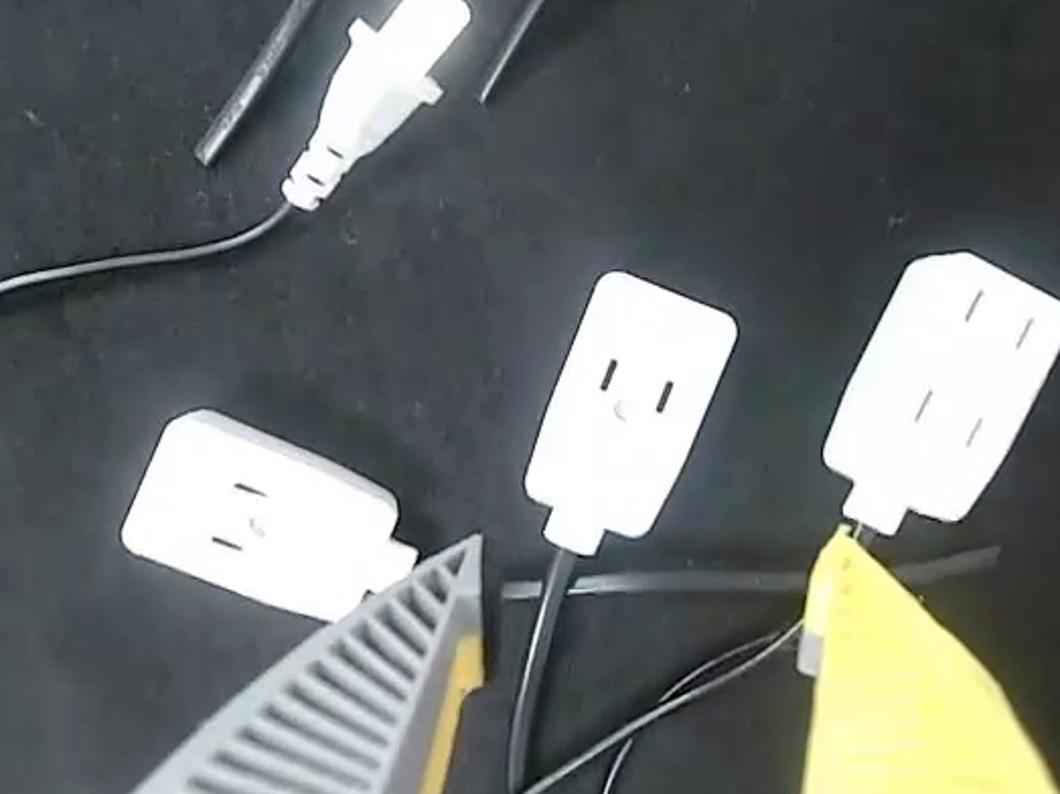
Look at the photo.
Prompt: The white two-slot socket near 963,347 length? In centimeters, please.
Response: 5.5

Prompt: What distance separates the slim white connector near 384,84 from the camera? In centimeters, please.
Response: 17.9

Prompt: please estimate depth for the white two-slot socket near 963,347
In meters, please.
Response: 0.177

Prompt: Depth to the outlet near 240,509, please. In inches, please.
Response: 7.2

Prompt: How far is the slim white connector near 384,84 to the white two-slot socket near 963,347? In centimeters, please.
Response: 12.3

